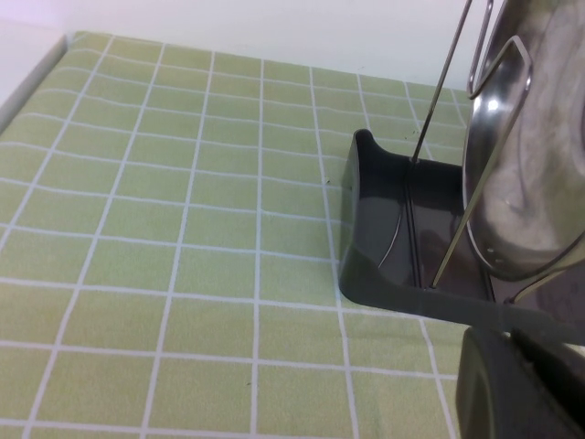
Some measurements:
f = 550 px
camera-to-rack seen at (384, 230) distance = 0.396 metres
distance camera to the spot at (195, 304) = 0.311 metres
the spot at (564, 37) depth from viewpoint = 0.339 metres
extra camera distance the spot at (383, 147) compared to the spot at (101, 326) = 0.195 metres
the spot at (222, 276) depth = 0.331 metres
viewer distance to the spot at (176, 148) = 0.427 metres
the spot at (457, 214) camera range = 0.425 metres
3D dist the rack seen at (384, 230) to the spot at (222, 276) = 0.129 metres
